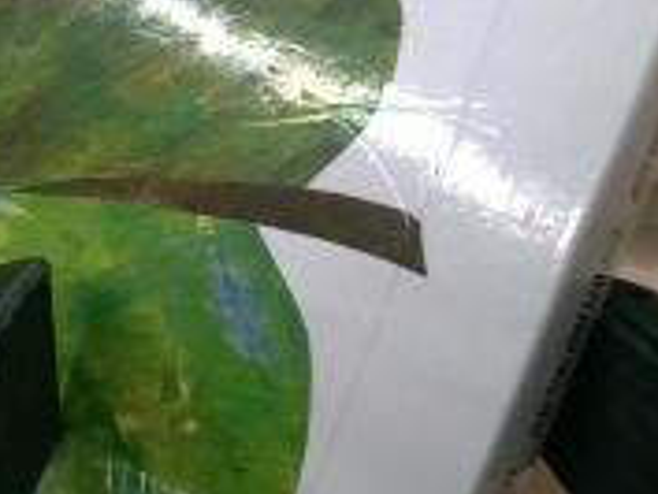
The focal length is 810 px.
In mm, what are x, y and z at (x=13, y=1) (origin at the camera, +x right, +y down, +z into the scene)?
(-41, -32, 101)

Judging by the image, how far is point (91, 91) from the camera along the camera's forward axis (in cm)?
9.6

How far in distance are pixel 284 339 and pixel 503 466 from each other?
25 millimetres

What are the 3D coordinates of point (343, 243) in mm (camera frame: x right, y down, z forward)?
(1, 0, 86)

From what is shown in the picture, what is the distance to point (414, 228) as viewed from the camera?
3.31 inches

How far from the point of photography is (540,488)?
0.12 m

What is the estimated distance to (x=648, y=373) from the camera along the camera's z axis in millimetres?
79

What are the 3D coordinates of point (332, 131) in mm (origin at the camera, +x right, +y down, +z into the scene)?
(0, -12, 88)

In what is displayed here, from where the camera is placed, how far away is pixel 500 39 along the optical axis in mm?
86

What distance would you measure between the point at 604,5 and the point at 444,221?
0.03 m

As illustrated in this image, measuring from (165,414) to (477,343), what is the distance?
0.03 m

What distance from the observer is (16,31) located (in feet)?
0.33

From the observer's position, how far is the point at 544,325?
0.261 feet

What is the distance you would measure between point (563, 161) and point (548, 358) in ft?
0.06

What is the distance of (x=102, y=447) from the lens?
0.09 m

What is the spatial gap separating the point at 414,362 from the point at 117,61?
0.05m

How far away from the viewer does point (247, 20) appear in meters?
0.09

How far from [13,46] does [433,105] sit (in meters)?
0.05
